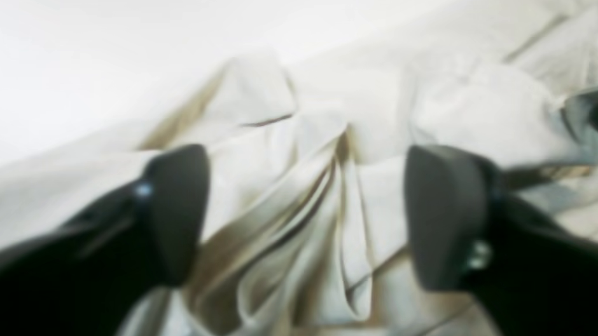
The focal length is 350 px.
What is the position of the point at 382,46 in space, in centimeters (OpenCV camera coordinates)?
(5.1, -7.4, 21.5)

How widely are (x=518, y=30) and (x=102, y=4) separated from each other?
0.256 m

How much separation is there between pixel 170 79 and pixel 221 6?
0.050 meters

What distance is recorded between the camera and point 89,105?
0.165 meters

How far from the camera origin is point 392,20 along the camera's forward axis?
0.719ft

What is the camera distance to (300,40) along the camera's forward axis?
20.2 cm

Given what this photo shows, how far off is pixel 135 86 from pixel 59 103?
0.033 meters

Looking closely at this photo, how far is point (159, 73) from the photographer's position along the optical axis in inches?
6.98

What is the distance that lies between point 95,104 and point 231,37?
75mm

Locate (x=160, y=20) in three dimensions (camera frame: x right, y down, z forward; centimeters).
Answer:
(-7.0, -7.5, 18.1)

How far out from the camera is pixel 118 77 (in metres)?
0.172

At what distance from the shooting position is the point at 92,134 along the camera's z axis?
163 mm

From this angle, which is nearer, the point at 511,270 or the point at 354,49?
the point at 511,270

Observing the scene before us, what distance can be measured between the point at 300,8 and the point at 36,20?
0.420ft

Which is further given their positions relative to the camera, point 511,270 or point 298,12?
point 298,12

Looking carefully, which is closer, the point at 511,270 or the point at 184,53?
the point at 511,270

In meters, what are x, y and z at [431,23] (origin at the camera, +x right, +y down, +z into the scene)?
(0.086, -0.093, 0.226)

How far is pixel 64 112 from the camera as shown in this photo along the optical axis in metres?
0.161

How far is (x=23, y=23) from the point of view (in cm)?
15.8

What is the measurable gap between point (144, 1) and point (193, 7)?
0.93 inches

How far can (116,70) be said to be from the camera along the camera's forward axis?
0.564 feet
